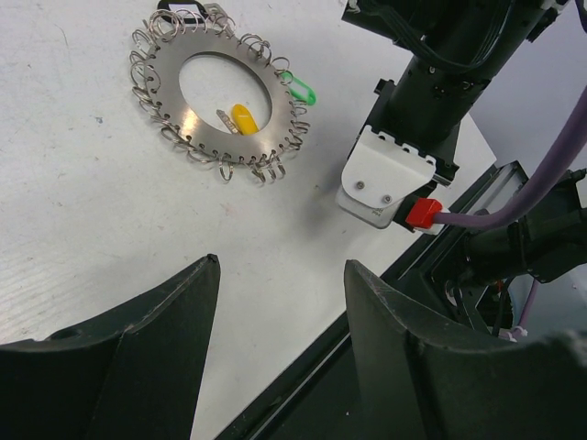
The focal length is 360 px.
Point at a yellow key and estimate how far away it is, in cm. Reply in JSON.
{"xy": [243, 119], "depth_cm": 31.6}
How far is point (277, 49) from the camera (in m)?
0.38
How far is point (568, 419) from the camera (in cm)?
3.2
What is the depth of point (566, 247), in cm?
33.6
